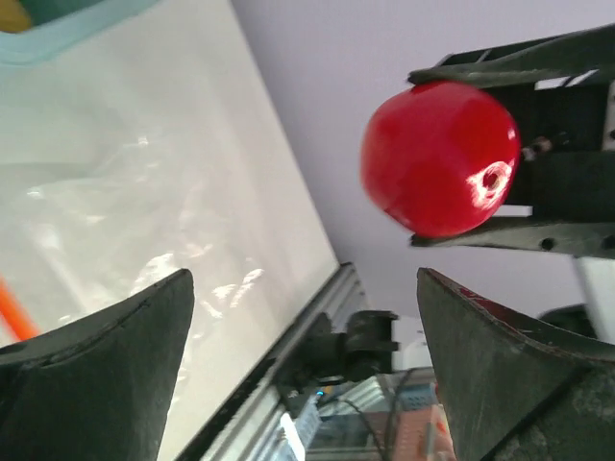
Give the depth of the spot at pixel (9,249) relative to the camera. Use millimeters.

about 285 millimeters

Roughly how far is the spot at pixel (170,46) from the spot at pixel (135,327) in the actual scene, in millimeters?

about 544 millimeters

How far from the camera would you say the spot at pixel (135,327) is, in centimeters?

about 9.8 centimeters

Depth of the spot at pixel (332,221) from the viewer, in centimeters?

about 85.2 centimeters

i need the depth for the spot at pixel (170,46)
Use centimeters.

about 53.1 centimeters

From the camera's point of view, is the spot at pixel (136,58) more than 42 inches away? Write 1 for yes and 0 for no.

0

